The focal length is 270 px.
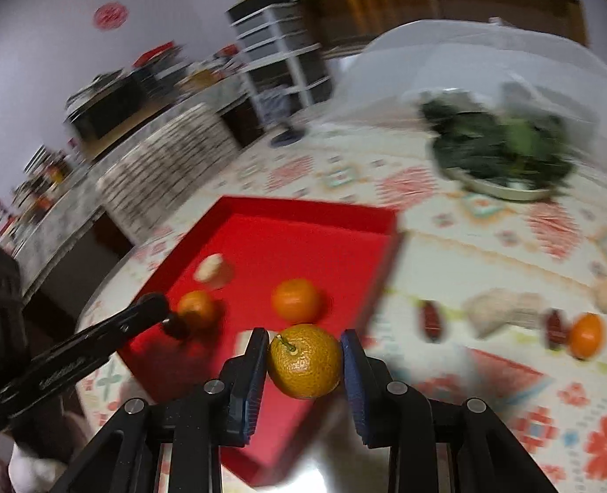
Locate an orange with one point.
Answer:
(587, 335)

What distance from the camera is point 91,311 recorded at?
33.5cm

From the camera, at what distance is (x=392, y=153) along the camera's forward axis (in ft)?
1.188

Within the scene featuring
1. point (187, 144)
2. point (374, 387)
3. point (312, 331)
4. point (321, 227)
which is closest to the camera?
point (374, 387)

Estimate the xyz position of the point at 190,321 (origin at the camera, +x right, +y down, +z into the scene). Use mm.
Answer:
(-104, 67, 224)

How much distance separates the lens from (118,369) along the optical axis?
0.767 feet

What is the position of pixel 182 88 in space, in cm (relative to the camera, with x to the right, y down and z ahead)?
(-68.7, -92.4, 125.0)

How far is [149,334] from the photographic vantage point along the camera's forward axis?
0.837 ft

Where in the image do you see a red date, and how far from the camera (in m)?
(430, 320), 0.165 m

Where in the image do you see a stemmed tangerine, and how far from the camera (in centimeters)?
[305,364], 9.8 centimeters

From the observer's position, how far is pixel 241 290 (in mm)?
259

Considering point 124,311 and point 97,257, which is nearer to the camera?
point 124,311

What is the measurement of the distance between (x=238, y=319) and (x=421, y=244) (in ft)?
0.597

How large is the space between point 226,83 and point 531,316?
1.656m

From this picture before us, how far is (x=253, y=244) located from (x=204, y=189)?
24.0 cm

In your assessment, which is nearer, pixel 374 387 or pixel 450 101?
pixel 374 387

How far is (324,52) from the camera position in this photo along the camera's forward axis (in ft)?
4.215

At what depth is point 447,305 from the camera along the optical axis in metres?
0.184

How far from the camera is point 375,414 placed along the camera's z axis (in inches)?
2.55

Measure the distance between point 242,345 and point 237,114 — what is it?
1565 millimetres
